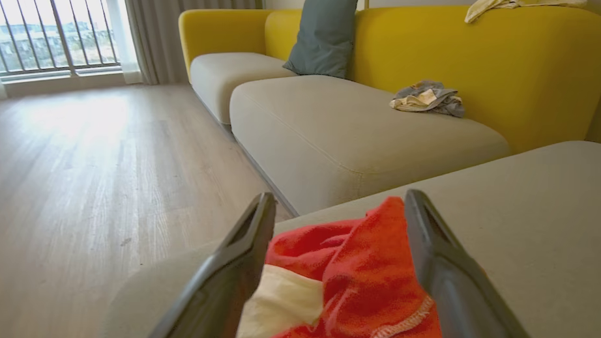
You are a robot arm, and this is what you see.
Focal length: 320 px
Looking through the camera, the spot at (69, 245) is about 106.1cm away.
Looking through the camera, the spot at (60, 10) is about 274.6cm away.
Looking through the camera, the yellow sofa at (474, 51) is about 91.1cm away.
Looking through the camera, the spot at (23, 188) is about 140.0cm away.
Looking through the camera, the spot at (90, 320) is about 80.7cm away.
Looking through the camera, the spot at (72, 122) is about 216.0cm away.
